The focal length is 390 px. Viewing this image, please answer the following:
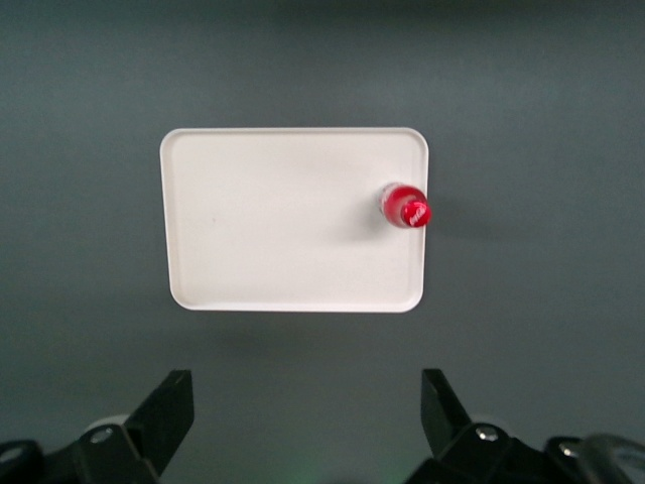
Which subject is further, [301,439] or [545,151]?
[301,439]

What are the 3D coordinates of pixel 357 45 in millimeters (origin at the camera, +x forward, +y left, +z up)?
(530, -41, 270)

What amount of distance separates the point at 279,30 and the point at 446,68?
9.27 inches

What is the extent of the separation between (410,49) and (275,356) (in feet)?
1.61

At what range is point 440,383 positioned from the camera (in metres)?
0.12

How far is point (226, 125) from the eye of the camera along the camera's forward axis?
55.1 centimetres

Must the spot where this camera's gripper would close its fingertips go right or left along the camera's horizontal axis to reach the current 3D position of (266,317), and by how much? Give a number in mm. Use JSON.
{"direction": "left", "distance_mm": 84}

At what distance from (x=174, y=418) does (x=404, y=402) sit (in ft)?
1.84

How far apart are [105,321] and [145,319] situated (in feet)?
0.21

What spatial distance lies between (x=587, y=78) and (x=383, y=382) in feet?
1.75

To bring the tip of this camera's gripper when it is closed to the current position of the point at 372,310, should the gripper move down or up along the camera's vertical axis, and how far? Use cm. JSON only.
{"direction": "down", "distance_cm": 5.0}

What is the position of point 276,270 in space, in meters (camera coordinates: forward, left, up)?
(0.586, 0.076, -0.043)

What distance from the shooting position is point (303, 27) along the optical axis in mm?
526

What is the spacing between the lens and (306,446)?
2.096ft

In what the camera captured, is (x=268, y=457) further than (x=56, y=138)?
Yes

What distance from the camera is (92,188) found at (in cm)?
56.9

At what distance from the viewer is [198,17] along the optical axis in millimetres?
526

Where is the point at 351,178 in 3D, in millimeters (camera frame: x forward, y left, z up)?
(561, -35, 91)

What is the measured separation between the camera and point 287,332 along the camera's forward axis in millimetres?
604

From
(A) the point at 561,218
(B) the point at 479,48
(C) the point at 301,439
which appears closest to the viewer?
(B) the point at 479,48

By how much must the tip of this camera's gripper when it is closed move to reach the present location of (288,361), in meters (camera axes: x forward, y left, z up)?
(0.458, 0.051, -0.135)

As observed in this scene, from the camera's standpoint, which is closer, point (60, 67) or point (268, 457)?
point (60, 67)

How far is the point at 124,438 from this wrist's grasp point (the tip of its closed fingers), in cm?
6.9

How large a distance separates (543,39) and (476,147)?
16.7 cm

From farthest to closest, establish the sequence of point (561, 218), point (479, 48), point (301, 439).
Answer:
point (301, 439), point (561, 218), point (479, 48)

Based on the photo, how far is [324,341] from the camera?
60.6 cm

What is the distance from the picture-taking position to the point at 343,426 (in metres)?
0.63
